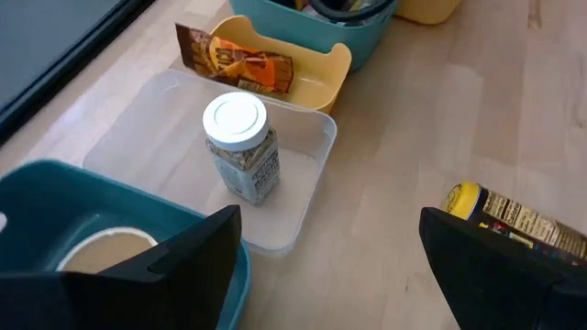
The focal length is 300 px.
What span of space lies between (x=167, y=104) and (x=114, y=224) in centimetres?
13.5

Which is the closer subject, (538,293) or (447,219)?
(538,293)

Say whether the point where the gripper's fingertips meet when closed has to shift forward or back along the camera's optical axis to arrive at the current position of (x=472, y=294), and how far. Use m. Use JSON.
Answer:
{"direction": "back", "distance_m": 0.033}

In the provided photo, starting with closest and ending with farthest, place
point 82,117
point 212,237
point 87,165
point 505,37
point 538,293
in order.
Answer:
1. point 538,293
2. point 212,237
3. point 87,165
4. point 82,117
5. point 505,37

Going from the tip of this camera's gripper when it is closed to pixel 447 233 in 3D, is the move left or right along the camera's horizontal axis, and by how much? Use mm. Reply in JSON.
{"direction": "right", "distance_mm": 34}

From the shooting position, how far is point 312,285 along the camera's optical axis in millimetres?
260

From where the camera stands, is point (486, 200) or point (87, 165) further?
point (87, 165)

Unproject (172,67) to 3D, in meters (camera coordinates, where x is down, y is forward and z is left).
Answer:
(-0.131, 0.385, 0.161)

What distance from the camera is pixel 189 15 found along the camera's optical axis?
43.5 cm

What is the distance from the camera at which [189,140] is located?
329mm

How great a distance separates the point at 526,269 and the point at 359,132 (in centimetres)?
28.4

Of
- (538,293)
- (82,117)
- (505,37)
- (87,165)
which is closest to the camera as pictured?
(538,293)

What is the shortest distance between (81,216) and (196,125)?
5.66 inches

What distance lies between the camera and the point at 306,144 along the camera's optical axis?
1.049 feet

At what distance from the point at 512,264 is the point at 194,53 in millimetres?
303

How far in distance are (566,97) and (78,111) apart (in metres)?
0.593

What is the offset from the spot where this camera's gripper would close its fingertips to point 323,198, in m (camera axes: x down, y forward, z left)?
(0.011, 0.189, -0.017)

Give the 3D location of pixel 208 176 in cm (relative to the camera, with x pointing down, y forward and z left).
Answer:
(0.9, 30.9, 9.1)

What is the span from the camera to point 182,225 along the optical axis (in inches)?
8.94

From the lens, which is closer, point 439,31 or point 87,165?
point 87,165

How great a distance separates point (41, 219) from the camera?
0.821 feet

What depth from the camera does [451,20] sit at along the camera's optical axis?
17.04 inches

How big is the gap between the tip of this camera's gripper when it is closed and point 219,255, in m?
0.040

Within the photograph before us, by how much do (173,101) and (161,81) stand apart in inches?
1.30

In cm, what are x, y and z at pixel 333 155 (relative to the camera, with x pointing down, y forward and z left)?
(-1.4, 32.2, -4.0)

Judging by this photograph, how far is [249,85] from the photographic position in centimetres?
32.0

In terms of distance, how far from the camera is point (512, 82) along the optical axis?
37.3 cm
